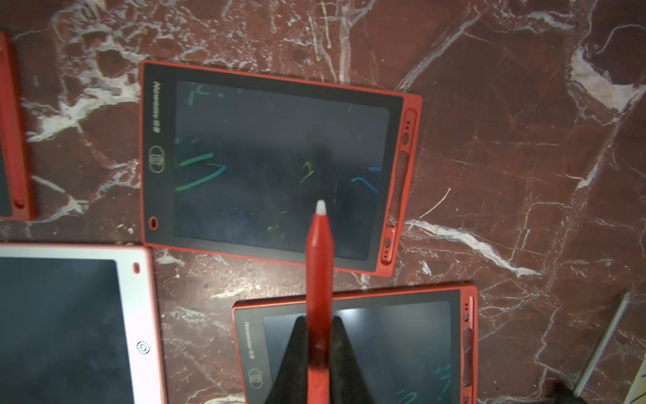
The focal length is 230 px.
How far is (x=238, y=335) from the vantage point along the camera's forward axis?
0.21 meters

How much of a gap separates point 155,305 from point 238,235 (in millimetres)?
105

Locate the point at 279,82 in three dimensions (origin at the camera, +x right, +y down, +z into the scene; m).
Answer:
(-0.030, -0.086, 0.181)

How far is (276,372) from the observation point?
8.66 inches

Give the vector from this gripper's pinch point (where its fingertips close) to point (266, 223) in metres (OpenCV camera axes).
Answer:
(-0.045, -0.031, 0.103)

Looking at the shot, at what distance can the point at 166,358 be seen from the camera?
22.3cm

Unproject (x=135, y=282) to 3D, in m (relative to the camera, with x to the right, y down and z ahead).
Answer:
(-0.167, 0.072, 0.207)

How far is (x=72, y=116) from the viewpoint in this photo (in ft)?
0.62

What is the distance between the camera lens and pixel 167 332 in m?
0.22

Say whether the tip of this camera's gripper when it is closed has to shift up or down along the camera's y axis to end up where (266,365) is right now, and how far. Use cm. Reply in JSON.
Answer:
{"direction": "down", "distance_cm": 9.9}

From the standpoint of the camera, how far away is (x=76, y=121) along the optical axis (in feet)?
0.62

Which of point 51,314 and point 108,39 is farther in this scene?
point 51,314

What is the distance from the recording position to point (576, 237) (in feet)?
0.65

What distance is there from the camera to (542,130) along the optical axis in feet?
0.61

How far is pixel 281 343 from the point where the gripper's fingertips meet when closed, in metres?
0.15

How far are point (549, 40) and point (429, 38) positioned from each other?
93 mm

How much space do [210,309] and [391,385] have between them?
0.19m

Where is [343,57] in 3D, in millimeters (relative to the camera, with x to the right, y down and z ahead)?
(21, -104, 180)

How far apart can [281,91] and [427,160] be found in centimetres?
13.1

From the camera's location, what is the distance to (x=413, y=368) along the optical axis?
217 mm

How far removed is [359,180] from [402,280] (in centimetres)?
9.5

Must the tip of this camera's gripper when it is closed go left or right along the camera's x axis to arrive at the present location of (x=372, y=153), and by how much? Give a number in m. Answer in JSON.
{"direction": "right", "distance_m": 0.045}

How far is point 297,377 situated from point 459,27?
234mm

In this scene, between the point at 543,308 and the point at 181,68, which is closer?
the point at 181,68

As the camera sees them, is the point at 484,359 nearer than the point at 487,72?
No
